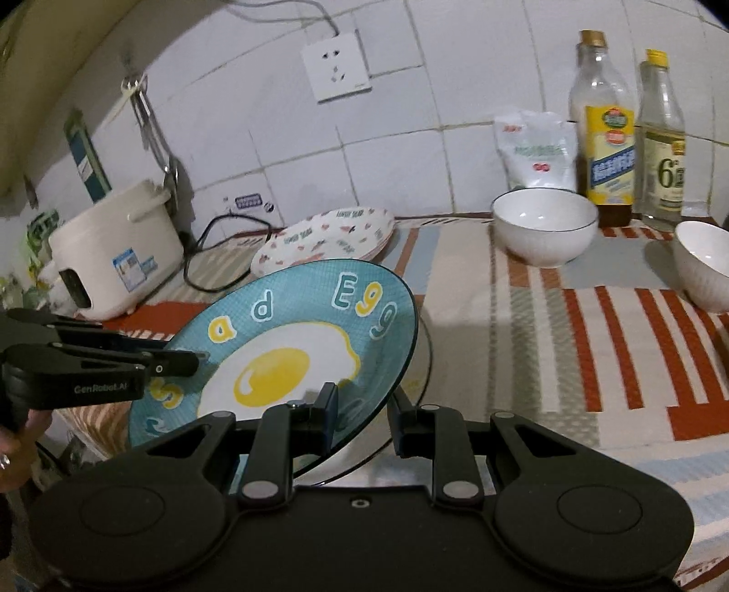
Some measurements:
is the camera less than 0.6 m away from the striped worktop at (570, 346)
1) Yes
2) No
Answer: 1
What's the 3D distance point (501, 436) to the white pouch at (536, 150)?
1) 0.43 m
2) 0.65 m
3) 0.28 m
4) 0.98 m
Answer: 1
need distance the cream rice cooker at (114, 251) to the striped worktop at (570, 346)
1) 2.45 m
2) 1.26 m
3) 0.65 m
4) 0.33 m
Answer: 3
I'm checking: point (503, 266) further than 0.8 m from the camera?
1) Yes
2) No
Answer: 2
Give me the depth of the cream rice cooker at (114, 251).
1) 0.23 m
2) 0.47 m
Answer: 2
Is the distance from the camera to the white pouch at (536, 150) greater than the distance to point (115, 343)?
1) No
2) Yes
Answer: 2
